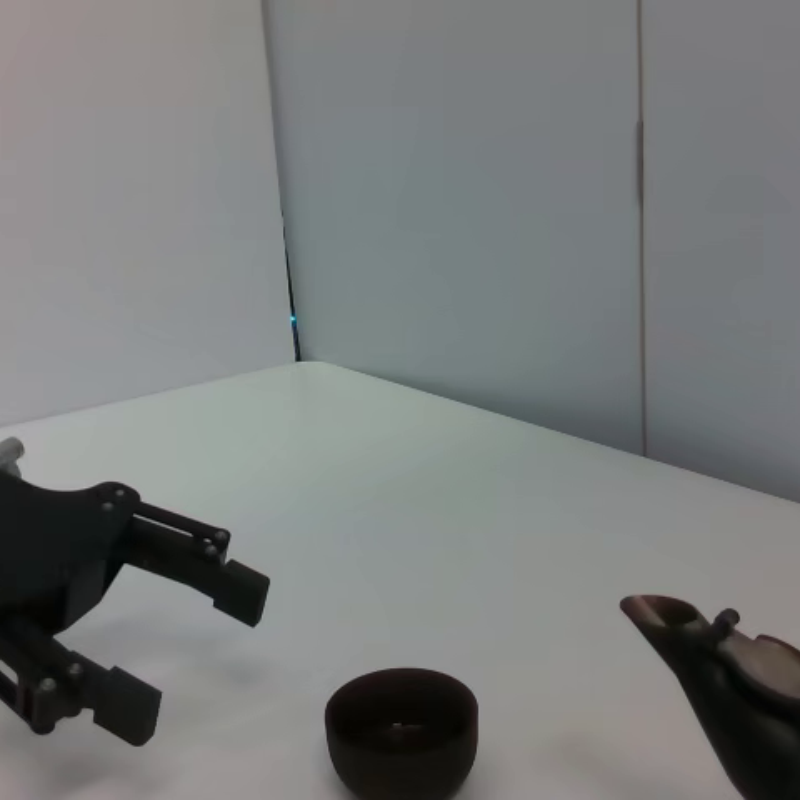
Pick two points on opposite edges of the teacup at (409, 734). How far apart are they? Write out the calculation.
Actual size: about 4.9 cm
Endpoints: (327, 734), (477, 734)
Size in pixels = 477 - 327 = 150 px
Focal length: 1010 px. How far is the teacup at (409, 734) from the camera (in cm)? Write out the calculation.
Depth = focal length * actual size / size in pixels = 1010 * 4.9 / 150 = 33.0 cm
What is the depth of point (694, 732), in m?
0.36
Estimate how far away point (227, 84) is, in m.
0.86
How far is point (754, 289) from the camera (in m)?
0.57
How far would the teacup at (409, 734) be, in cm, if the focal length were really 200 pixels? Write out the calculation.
Depth = focal length * actual size / size in pixels = 200 * 4.9 / 150 = 6.5 cm
